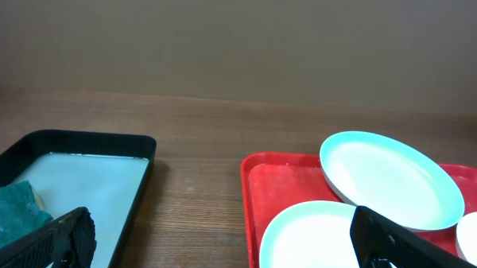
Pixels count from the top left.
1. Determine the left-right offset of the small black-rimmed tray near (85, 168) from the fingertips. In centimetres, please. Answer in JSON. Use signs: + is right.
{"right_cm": -19.5}
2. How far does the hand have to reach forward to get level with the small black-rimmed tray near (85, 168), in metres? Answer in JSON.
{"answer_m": 0.231}
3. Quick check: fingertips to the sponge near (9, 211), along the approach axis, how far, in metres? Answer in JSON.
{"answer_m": 0.121}
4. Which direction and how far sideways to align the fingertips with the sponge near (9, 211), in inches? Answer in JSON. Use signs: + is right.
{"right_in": -8.3}
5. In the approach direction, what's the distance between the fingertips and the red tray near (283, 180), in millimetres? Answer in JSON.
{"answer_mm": 236}
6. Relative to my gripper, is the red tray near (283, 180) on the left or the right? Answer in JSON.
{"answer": "right"}
